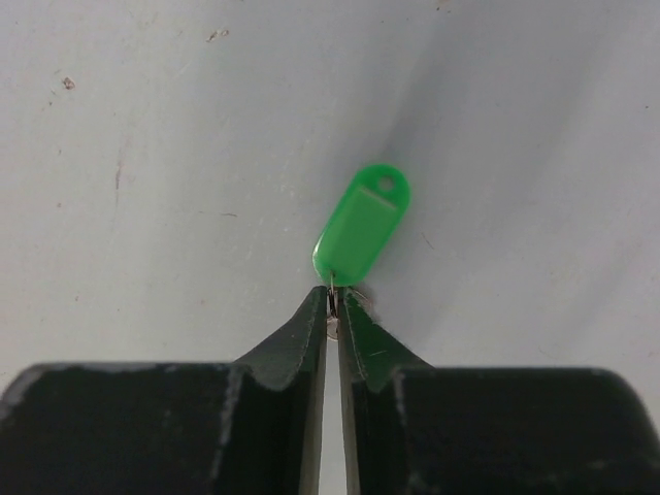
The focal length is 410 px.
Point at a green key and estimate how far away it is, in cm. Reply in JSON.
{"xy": [369, 210], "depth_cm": 14.5}
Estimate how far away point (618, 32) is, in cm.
12.4
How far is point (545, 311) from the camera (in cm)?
15.3
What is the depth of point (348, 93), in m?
0.137
